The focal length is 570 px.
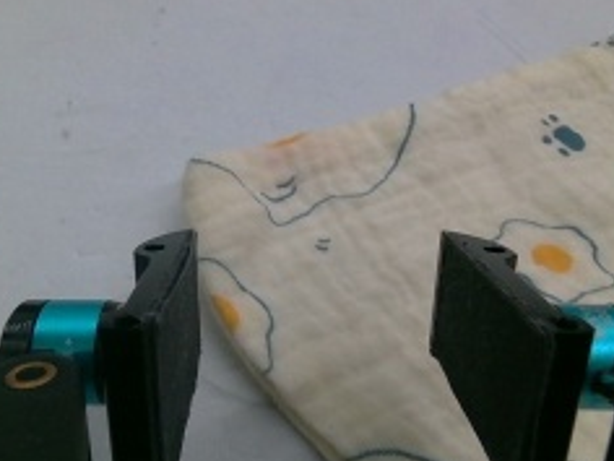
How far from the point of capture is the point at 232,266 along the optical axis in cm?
13.7

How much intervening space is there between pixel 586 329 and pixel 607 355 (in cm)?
1.0

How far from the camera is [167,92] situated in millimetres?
169

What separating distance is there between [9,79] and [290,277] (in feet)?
0.345

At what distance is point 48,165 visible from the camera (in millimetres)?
147

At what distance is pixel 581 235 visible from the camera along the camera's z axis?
0.521ft

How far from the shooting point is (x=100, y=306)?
0.259 feet

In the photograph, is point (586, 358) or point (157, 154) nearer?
point (586, 358)

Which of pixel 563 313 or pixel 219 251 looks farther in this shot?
pixel 219 251

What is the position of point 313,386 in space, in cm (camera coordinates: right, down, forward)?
(0.1, 3.4, 12.2)

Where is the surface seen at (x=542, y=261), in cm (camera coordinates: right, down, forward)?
(6.1, 0.8, 15.2)

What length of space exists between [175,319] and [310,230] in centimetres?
7.2

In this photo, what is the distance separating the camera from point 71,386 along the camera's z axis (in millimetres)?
62

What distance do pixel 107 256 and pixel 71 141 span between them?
0.040 meters

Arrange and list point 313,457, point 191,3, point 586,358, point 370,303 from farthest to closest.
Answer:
point 191,3, point 370,303, point 313,457, point 586,358

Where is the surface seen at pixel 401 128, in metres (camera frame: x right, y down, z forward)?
(0.028, -0.030, 0.174)

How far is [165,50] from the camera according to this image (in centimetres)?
18.0

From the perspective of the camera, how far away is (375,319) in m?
0.134

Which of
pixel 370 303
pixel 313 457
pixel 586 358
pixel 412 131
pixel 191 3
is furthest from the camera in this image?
pixel 191 3

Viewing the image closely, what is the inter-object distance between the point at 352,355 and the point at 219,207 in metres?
0.051

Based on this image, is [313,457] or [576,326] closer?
[576,326]

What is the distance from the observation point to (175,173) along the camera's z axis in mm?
151

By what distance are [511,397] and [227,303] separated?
7.2 cm
